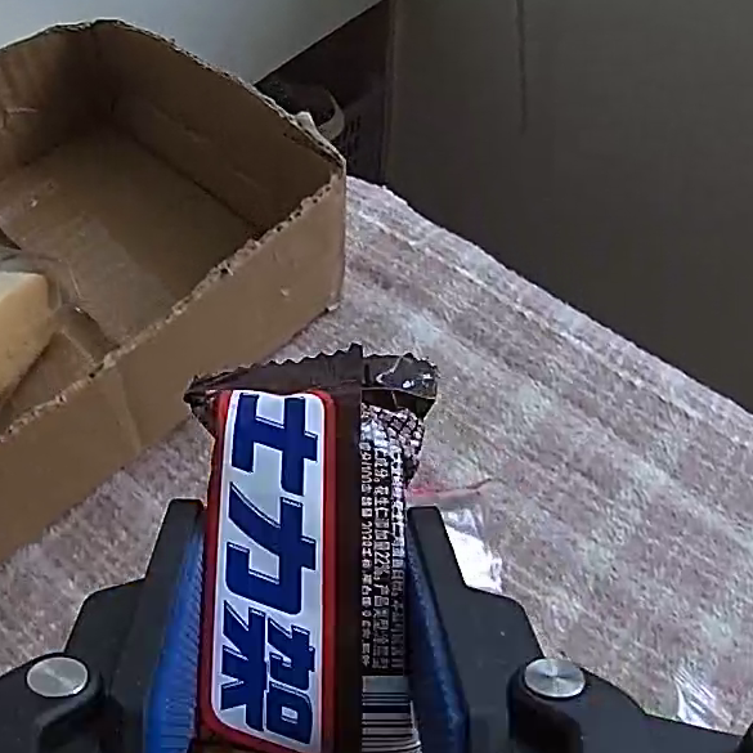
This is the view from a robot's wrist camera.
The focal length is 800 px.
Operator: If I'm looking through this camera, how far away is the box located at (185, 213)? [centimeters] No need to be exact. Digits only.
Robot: 33
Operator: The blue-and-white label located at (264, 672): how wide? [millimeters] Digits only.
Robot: 15
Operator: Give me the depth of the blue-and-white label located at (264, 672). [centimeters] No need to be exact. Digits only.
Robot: 9
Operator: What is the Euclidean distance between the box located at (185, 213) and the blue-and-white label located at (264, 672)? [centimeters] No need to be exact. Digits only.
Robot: 25
